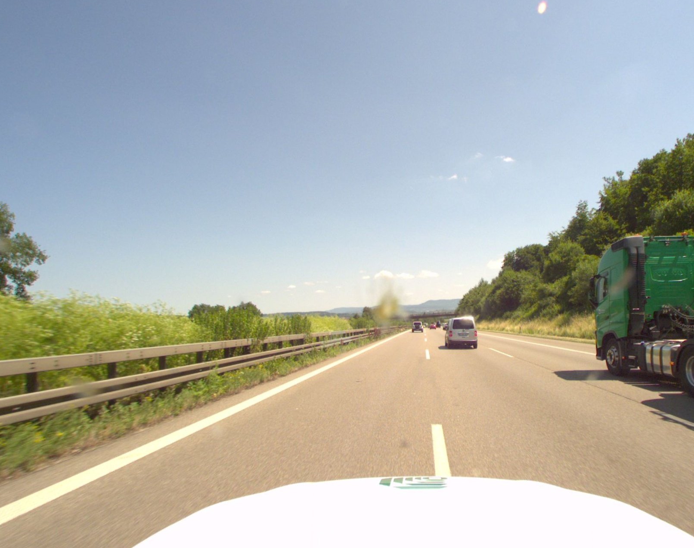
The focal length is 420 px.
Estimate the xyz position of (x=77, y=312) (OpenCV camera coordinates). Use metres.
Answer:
(-4.05, 0.63, 7.07)

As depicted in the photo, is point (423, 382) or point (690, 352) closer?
point (690, 352)

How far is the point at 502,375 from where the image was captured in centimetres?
1101

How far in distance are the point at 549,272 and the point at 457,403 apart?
6058 centimetres

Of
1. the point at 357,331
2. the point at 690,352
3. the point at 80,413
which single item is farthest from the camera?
the point at 357,331

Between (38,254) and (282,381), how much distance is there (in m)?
67.3

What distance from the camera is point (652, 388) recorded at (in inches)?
316

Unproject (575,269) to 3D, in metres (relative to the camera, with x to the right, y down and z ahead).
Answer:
(29.04, -0.73, 49.45)

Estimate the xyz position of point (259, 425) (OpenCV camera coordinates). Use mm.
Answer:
(-1287, 2280, 6417)

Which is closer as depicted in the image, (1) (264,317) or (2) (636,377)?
(2) (636,377)

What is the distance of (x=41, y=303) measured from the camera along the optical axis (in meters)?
7.98

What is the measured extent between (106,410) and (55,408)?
593 millimetres

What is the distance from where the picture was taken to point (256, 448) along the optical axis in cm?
514

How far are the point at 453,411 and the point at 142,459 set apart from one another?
4.45 m

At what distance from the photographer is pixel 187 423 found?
668cm

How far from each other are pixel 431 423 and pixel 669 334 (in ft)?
23.1

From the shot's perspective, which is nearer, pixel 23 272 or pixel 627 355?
pixel 627 355

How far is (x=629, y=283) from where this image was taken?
975 cm

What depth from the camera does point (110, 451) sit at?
17.6ft

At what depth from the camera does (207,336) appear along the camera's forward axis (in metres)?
10.7

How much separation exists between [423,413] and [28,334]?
5.73m

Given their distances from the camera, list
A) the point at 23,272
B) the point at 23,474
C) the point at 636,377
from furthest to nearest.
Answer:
the point at 23,272 > the point at 636,377 > the point at 23,474

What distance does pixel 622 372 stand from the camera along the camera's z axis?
1065 cm
